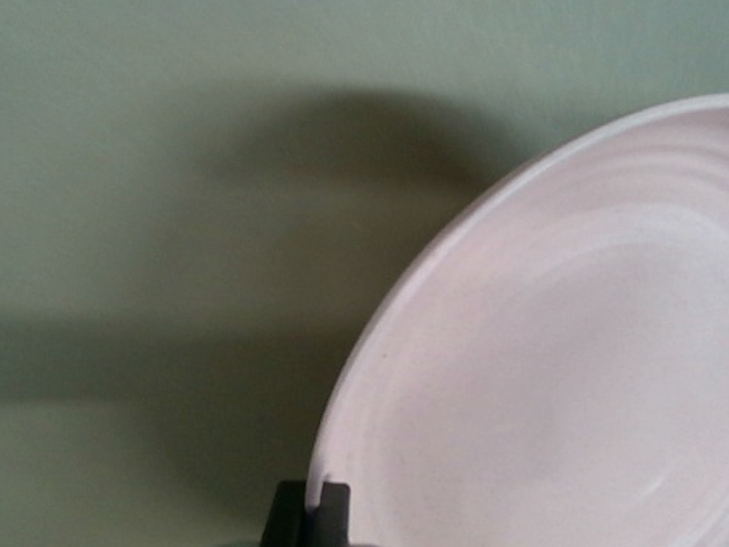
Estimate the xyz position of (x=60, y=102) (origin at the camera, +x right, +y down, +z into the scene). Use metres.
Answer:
(-0.098, -0.055, 0.201)

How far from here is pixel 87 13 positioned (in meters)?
0.20

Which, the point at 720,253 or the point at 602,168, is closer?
the point at 602,168

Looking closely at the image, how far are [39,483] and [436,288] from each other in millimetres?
195

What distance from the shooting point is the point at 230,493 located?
0.27 meters

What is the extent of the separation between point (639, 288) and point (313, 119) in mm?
123

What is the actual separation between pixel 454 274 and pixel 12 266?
159 mm

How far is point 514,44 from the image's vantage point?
0.771 ft

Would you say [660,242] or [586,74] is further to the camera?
[586,74]

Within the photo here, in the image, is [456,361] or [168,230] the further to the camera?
[168,230]

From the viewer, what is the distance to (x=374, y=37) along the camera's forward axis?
0.724 feet

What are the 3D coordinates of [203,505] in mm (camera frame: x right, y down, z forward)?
(-70, 102, 266)

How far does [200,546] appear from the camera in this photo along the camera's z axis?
0.27m

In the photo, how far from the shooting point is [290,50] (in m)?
0.21

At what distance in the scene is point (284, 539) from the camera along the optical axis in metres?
0.13

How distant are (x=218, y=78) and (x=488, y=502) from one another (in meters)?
0.16

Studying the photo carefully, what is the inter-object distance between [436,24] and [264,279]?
11.1 centimetres

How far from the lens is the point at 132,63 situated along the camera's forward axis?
203mm

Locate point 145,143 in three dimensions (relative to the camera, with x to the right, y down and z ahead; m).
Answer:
(-0.074, -0.044, 0.212)

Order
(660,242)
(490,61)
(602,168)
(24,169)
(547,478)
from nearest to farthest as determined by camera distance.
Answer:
(602,168) → (660,242) → (547,478) → (24,169) → (490,61)

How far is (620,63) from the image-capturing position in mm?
249

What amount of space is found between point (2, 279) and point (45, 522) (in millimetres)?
107

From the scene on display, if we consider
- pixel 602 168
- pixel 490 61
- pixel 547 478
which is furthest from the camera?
pixel 490 61
